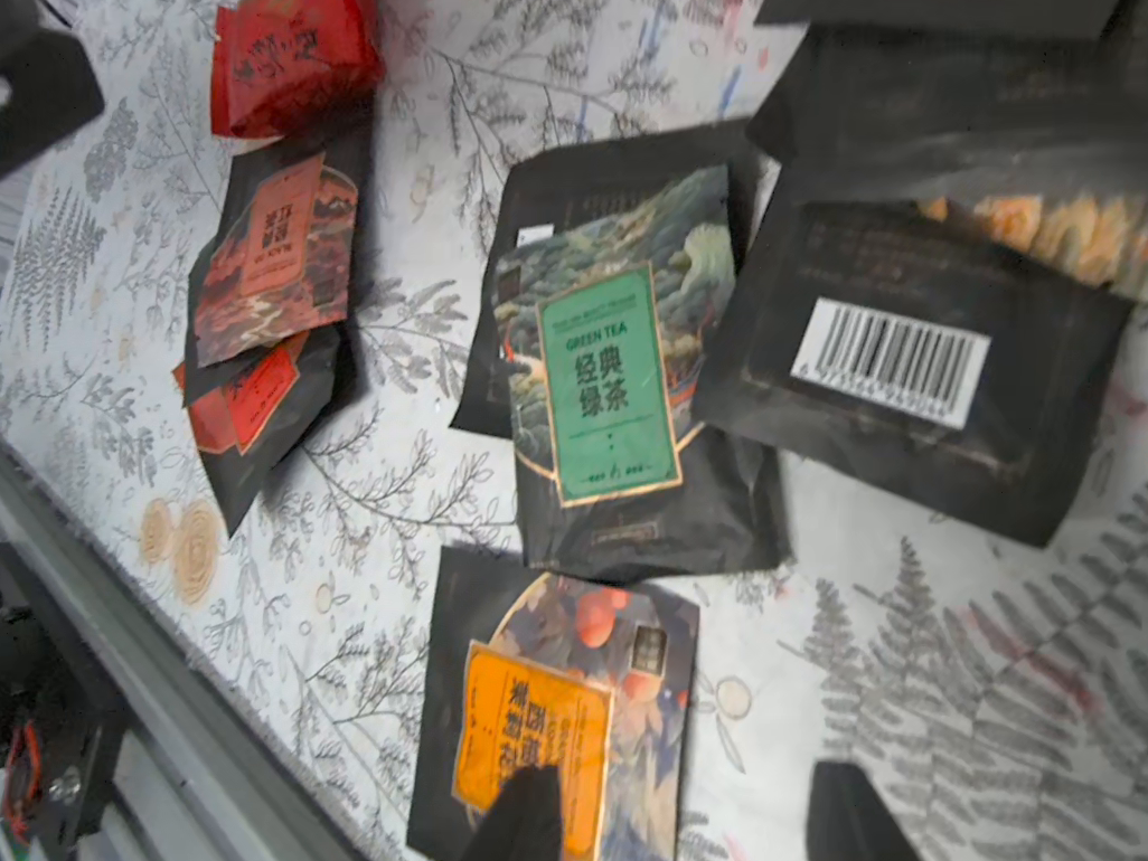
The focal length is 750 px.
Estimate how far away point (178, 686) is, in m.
0.297
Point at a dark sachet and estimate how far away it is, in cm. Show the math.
Position in the image: (645, 495)
Edges: (603, 218), (660, 574)
Size in the image = √((660 - 603)² + (574 - 218)²) = 361 px
Actual size ≈ 8.6 cm
Depth = focal length · actual size / size in the image = 750 · 8.6 / 361 = 17.9 cm
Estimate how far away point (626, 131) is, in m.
0.209
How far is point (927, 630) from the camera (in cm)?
14.4
